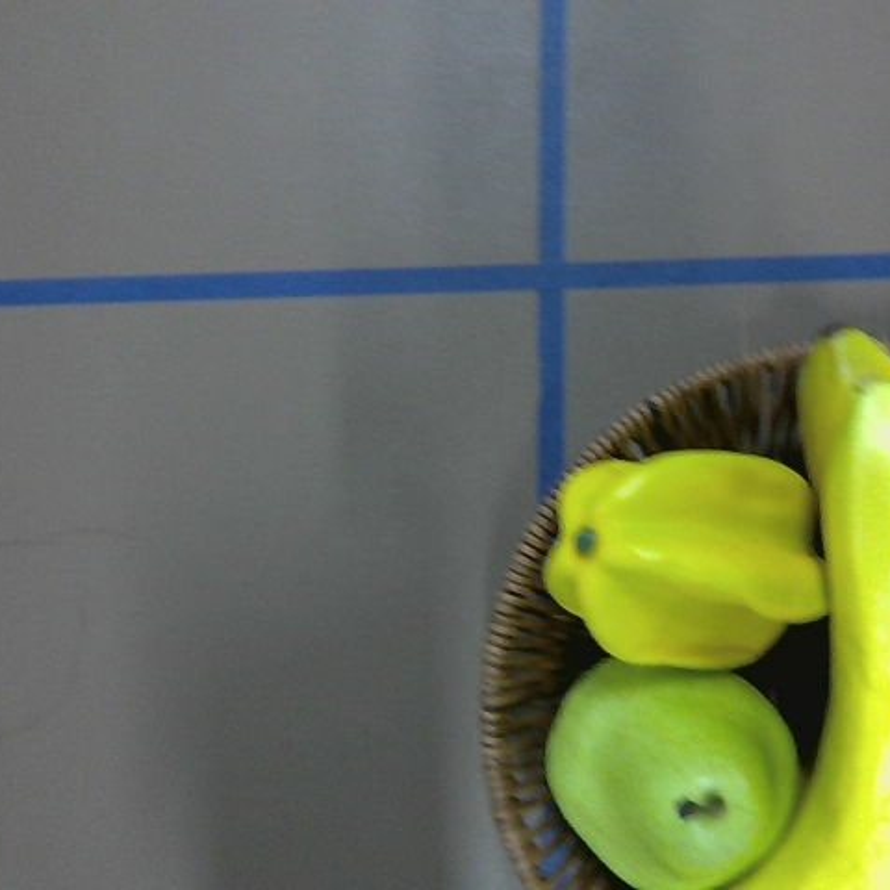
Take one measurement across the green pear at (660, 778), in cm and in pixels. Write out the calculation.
Physical size ≈ 7.5 cm
Opposite edges: (547, 766), (798, 793)
Size in pixels = sqrt((798 - 547)^2 + (793 - 766)^2) = 252 px
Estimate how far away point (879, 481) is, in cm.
22.8
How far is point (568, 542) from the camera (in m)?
0.24
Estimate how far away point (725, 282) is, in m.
0.33
